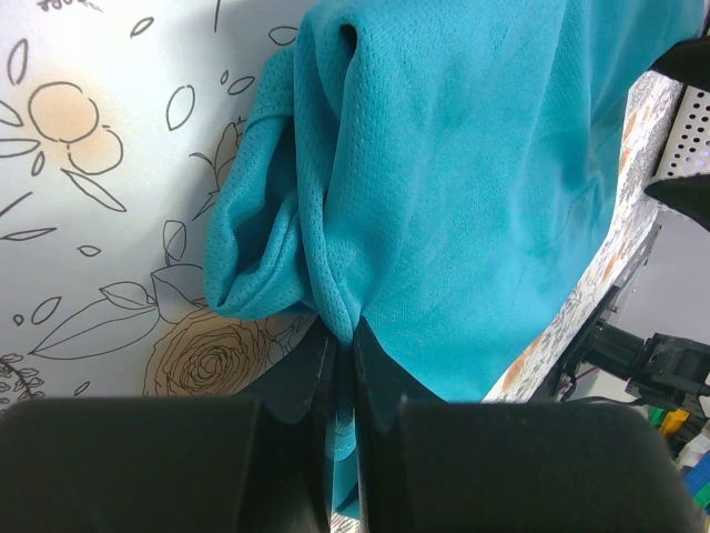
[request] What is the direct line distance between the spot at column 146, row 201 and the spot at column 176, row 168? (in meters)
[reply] approx. 0.010 meters
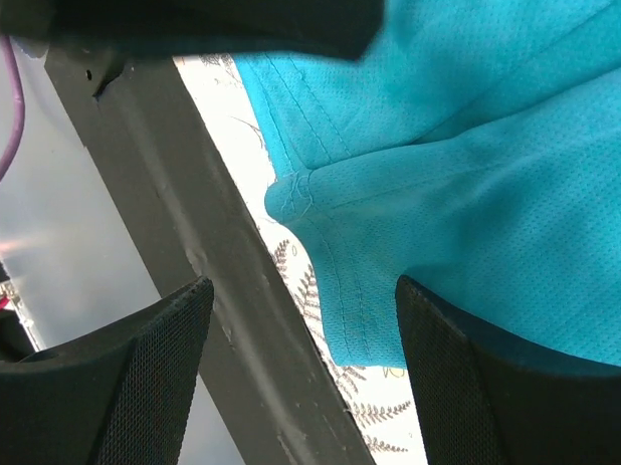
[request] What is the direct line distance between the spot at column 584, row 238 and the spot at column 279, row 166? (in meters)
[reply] approx. 0.107 meters
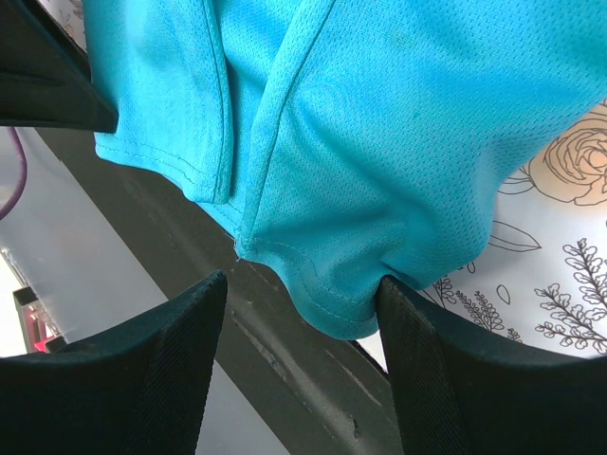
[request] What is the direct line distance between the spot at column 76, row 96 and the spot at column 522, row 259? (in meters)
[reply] approx. 0.217 meters
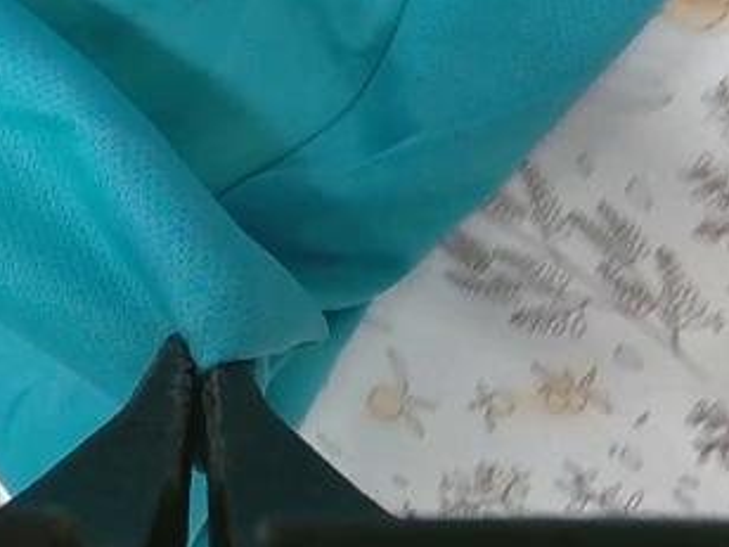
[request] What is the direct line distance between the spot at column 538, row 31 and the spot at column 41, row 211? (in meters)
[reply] approx. 0.117 meters
